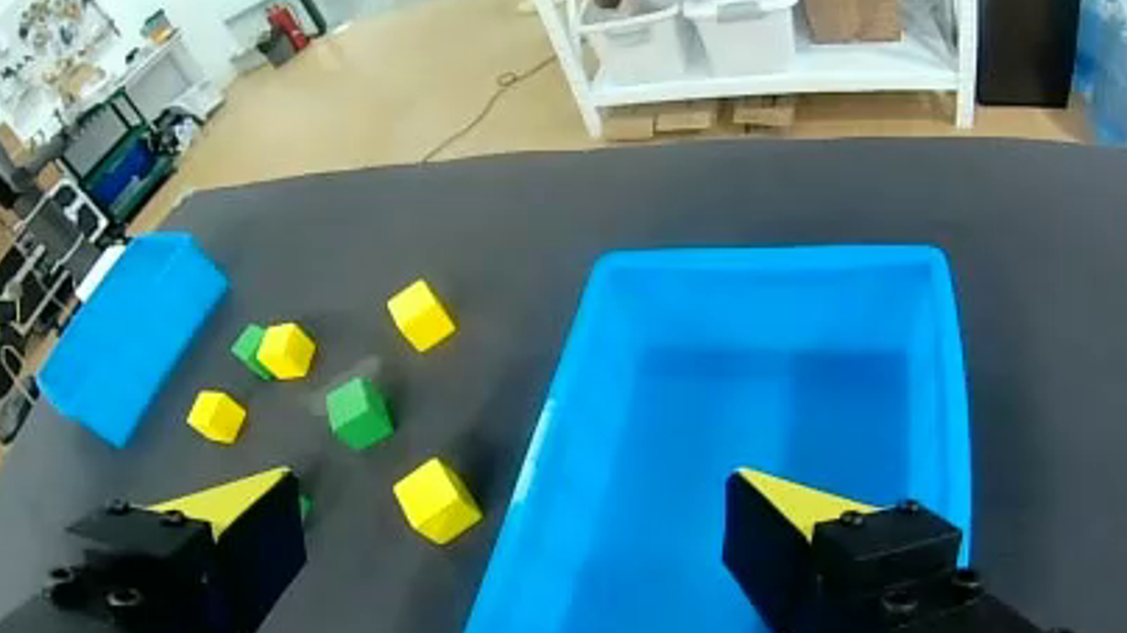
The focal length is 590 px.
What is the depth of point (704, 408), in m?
0.29
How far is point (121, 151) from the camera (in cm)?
365.6
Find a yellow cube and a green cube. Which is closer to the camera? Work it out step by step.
Yellow cube: at (430, 503), depth ≈ 28.2 cm
Green cube: at (361, 416), depth ≈ 34.5 cm
Depths: 28.2 < 34.5
Closer: yellow cube
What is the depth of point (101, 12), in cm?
358.1
